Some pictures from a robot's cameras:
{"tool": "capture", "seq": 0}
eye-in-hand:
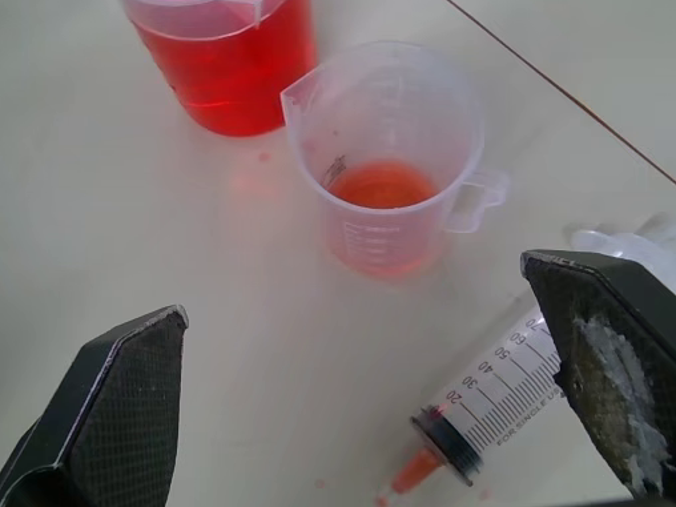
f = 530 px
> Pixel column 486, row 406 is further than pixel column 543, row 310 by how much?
~0.139m.
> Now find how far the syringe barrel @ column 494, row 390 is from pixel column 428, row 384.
~0.029m.
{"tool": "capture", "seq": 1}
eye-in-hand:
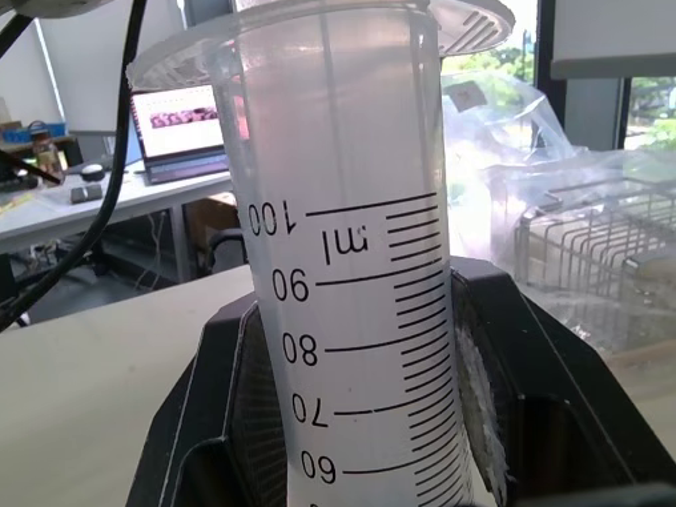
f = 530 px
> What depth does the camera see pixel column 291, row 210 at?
~0.074m.
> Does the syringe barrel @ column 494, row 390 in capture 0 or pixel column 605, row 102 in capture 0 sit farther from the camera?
Pixel column 605, row 102 in capture 0.
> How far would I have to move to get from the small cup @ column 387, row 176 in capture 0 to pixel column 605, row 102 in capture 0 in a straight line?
~0.129m.
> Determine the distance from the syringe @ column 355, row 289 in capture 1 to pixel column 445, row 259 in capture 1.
~0.016m.
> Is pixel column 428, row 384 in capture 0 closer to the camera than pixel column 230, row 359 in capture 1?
No.
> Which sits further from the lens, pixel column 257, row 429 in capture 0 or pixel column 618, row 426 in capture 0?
Pixel column 257, row 429 in capture 0.
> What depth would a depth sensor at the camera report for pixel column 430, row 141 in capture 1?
~0.077m.
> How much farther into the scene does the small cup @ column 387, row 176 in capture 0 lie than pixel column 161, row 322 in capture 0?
~0.177m.
